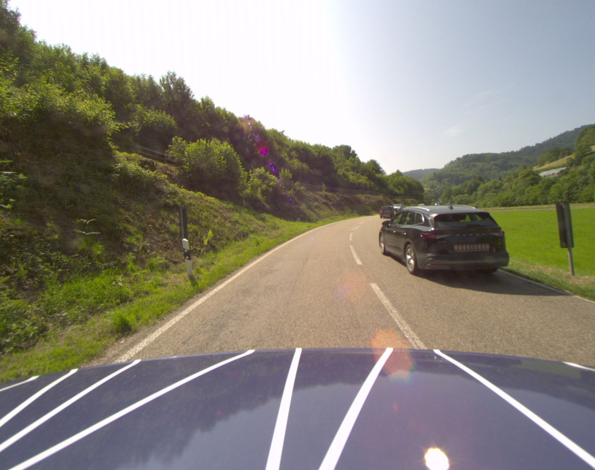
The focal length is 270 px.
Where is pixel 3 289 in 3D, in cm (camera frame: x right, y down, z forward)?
(-429, 78, 402)

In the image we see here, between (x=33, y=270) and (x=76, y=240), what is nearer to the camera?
(x=33, y=270)

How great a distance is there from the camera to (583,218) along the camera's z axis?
3733 cm

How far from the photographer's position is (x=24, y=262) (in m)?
4.54

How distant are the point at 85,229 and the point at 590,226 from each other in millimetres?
42068

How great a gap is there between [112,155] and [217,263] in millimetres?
5254

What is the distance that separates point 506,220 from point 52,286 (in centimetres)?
755

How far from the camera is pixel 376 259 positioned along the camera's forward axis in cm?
858

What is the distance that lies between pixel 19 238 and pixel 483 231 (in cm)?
778

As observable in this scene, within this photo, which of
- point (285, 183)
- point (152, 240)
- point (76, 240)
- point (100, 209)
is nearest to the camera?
point (76, 240)

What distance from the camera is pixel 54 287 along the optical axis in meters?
4.59

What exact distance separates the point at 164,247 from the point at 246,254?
2.94 m

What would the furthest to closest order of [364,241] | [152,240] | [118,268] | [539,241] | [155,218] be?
1. [364,241]
2. [155,218]
3. [152,240]
4. [118,268]
5. [539,241]

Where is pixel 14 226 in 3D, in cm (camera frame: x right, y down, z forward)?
(-505, -16, 483)

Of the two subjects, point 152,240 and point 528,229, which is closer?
point 528,229

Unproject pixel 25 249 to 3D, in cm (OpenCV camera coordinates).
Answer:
(-470, 23, 471)

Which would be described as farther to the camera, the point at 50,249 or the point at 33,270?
the point at 50,249

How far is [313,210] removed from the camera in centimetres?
3183

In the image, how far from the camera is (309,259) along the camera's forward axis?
925 centimetres

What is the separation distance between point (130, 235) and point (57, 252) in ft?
6.68

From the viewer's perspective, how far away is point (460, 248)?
13.9 feet

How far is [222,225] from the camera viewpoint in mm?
11475

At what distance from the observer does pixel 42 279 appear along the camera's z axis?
4525 millimetres
